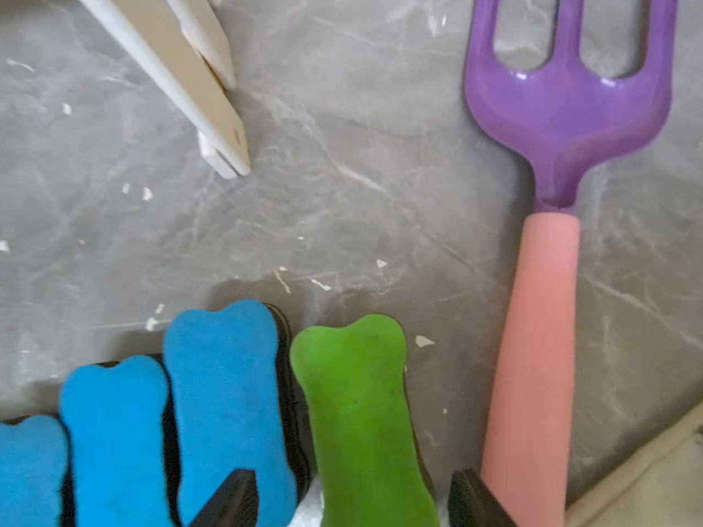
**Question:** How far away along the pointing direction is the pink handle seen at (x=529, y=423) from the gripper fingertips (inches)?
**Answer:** 0.9 inches

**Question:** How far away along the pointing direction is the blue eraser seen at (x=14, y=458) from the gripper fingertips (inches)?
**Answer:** 1.0 inches

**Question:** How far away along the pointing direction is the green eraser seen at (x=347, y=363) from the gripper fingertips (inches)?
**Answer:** 1.3 inches

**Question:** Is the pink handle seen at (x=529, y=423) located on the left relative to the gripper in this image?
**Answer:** No

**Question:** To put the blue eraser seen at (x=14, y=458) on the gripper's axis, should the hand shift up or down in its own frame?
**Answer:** Down

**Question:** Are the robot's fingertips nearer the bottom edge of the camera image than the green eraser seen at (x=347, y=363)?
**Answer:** Yes

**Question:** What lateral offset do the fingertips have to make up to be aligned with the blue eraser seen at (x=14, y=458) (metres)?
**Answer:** Left by 0.114 metres

